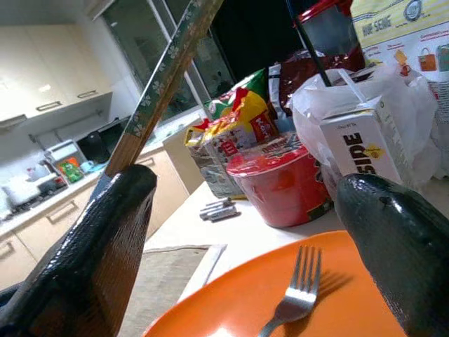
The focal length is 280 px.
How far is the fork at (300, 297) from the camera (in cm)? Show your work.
Real size ~ 2.4 cm
Opposite edges: (285, 291), (314, 304)
Size in pixels = sqrt((314 - 285)**2 + (304 - 291)**2) = 32 px
Distance from the camera = focal length * real size / size in pixels = 280 * 2.4 / 32 = 21.0 cm
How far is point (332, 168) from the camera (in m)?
0.266
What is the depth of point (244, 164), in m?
0.342
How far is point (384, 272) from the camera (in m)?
0.078
